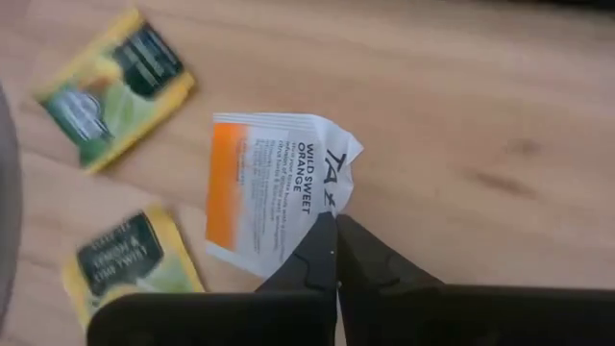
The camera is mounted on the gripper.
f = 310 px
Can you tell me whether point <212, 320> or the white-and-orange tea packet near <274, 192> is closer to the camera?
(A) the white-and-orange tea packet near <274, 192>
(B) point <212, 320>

(B)

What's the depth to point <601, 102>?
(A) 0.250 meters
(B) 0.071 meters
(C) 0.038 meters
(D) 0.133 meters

(D)

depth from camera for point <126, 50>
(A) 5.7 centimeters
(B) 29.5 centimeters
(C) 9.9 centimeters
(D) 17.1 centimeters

(D)

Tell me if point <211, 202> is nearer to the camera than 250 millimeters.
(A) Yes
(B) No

(A)

